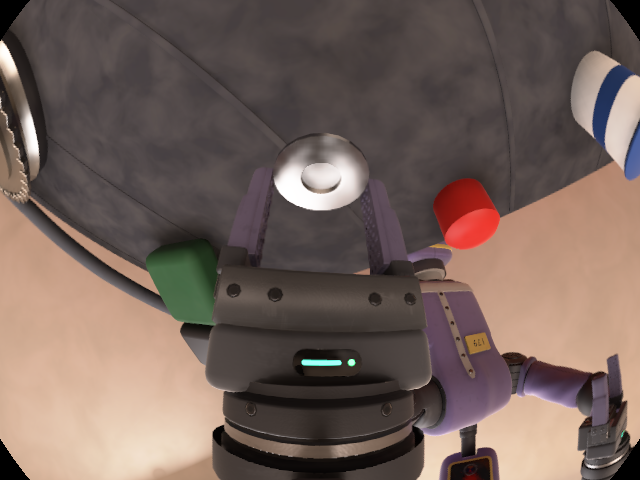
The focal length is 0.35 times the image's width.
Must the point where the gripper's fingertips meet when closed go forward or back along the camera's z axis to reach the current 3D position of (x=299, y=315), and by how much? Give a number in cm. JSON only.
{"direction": "back", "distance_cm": 6.3}

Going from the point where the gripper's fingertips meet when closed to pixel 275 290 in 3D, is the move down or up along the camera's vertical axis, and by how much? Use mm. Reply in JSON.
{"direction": "down", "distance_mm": 48}

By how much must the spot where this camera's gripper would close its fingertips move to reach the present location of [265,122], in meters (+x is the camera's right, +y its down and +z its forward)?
(-0.044, -0.063, 0.038)

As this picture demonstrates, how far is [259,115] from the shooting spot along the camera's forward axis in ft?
0.521

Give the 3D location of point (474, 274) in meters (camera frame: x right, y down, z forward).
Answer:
(0.912, 0.204, 1.115)

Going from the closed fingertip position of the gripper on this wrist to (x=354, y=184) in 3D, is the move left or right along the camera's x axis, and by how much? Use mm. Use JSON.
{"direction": "right", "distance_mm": 19}

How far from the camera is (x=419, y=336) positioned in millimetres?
63

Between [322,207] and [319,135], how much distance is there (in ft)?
0.161

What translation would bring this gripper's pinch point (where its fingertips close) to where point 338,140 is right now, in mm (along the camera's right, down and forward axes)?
(9, -14, -27)

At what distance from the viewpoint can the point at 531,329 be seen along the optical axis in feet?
2.464

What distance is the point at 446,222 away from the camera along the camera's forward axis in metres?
0.211

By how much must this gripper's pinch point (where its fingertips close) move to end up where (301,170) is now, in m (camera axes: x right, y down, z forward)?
(-0.009, -0.004, -0.013)

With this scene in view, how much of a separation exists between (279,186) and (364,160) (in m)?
0.049

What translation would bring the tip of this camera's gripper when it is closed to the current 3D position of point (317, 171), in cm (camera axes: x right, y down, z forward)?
(-0.1, -0.5, -0.7)

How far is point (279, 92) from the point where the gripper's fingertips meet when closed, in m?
0.085

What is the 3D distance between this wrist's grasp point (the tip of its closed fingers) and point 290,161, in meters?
0.024

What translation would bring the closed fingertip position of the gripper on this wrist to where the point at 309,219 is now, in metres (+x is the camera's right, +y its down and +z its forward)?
(-0.012, 0.008, 0.140)

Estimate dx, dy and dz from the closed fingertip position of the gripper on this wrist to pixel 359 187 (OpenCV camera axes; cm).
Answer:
(2.2, 0.3, -0.3)

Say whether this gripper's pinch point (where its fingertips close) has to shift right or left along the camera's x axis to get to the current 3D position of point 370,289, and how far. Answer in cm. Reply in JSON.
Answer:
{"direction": "right", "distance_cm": 1.7}

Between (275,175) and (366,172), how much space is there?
49mm
